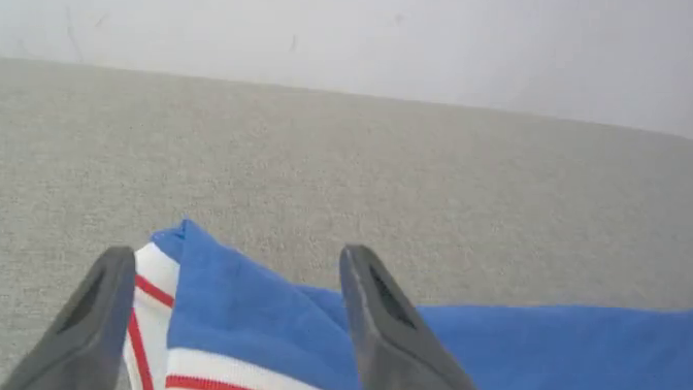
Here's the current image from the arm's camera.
The distance between the lens and the spot at pixel column 199, row 179 is 31 cm.
Comparing the spot at pixel column 351, row 268 with the spot at pixel column 475, row 78, the object at greater depth is the spot at pixel column 475, row 78.
The spot at pixel column 88, row 354 is at a depth of 7 cm.
In camera coordinates, the spot at pixel column 45, row 244 has a depth of 24 cm.
The image puts the spot at pixel column 502, row 262 at a depth of 32 cm.
From the lens, the spot at pixel column 530, row 238 is about 35 cm away.
The estimated distance from the spot at pixel column 45, row 244 to the spot at pixel column 475, row 78 is 63 cm.
